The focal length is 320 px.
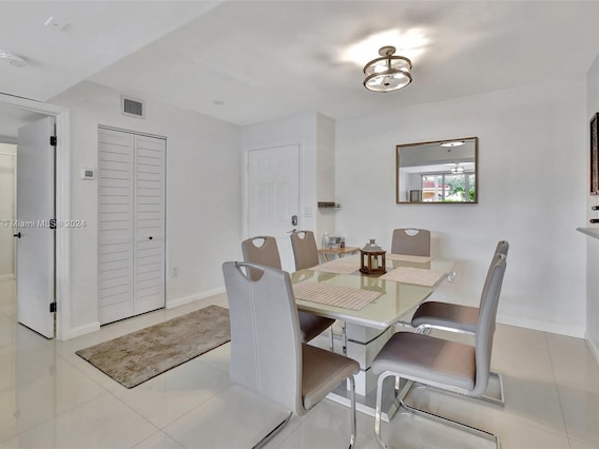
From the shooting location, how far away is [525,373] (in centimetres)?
234

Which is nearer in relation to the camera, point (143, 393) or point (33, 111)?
point (143, 393)

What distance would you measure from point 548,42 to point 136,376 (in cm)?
381

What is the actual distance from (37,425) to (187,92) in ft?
9.64

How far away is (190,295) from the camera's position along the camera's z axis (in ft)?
13.0

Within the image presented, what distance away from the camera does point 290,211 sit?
424 cm

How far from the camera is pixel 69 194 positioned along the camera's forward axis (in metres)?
2.83

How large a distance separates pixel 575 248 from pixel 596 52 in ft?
5.42

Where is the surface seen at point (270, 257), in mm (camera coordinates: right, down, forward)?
(-225, 255, 2427)

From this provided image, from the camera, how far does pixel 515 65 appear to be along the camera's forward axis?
274 cm

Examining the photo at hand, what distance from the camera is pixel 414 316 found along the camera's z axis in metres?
2.17

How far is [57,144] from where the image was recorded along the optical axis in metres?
2.81

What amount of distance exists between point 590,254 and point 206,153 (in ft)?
13.6

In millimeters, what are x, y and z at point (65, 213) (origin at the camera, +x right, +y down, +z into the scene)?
(-2137, -101, 2818)

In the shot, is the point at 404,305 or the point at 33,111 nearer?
the point at 404,305

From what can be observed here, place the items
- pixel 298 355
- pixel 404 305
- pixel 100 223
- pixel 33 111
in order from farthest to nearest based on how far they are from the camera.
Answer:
pixel 100 223
pixel 33 111
pixel 404 305
pixel 298 355

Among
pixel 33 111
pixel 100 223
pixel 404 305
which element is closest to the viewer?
pixel 404 305

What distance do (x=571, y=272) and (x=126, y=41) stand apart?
407 centimetres

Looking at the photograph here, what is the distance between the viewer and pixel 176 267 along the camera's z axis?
382cm

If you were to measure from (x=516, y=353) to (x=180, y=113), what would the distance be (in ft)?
13.7

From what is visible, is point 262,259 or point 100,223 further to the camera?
point 100,223

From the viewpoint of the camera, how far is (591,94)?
283 cm

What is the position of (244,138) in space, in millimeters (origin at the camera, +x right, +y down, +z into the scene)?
(-816, -1260, 4617)
